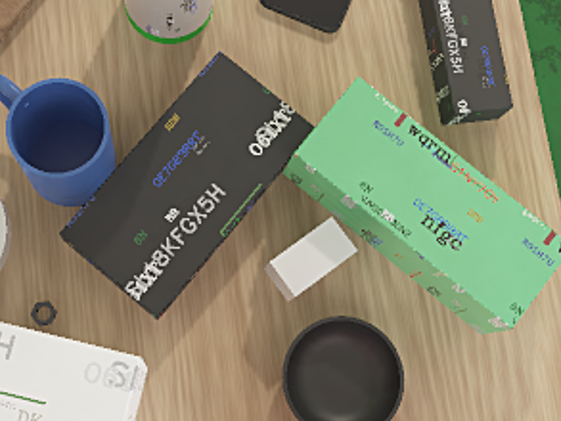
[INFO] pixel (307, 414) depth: 74 centimetres.
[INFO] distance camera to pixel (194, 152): 74 centimetres.
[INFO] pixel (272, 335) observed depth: 76 centimetres.
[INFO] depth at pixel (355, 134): 72 centimetres.
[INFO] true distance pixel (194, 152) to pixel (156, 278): 9 centimetres.
